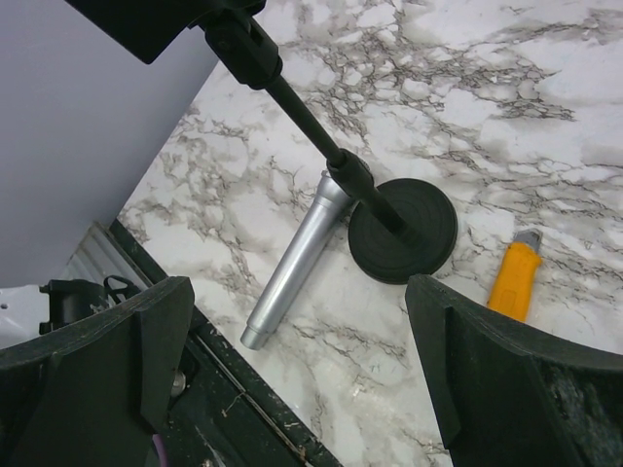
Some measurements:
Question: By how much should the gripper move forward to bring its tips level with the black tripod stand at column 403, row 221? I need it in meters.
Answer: 0.17 meters.

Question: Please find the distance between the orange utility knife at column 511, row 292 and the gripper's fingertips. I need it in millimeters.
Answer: 227 millimeters.

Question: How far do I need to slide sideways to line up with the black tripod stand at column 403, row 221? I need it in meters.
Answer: 0.09 meters right.

